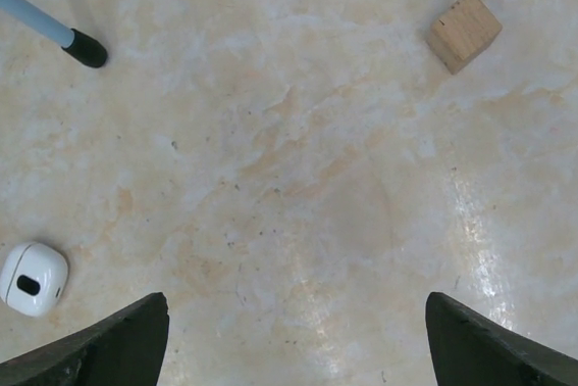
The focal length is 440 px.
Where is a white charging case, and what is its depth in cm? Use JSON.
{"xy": [33, 279], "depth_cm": 32.4}
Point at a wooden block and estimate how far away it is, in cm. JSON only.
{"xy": [465, 31], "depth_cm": 26.1}
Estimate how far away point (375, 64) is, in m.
0.297
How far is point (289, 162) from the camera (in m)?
0.311
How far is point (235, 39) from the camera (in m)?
0.309
